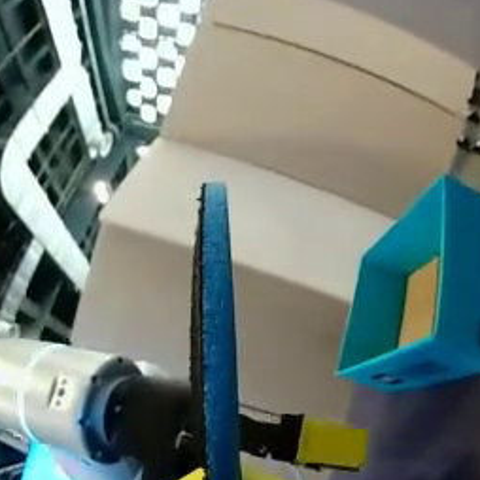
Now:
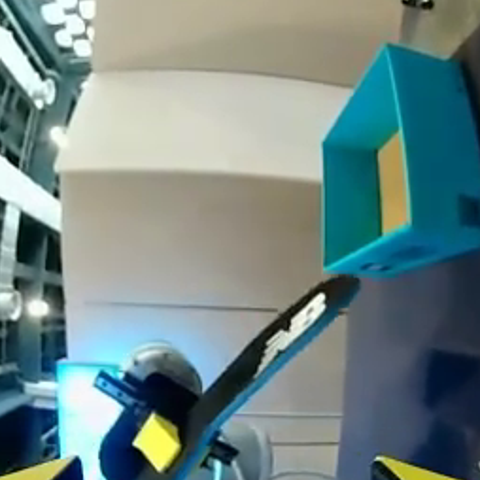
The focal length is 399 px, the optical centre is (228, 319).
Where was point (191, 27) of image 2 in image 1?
[260, 123]
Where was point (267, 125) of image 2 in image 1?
[305, 235]
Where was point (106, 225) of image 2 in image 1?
[130, 286]
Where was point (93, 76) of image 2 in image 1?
[159, 141]
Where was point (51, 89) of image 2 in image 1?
[108, 143]
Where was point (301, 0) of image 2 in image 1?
[365, 123]
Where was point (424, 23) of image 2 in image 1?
[472, 167]
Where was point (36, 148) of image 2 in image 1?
[77, 195]
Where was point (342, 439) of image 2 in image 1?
out of view
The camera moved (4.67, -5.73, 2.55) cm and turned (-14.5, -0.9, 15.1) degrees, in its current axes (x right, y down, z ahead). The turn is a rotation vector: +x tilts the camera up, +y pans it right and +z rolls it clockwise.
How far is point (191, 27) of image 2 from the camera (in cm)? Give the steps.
Same point in image 1: (260, 123)
Lens distortion: too large to triangulate
Estimated depth ~ 173.8 cm
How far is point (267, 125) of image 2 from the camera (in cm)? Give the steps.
Same point in image 1: (305, 235)
Lens distortion: too large to triangulate
Estimated depth ~ 180.7 cm
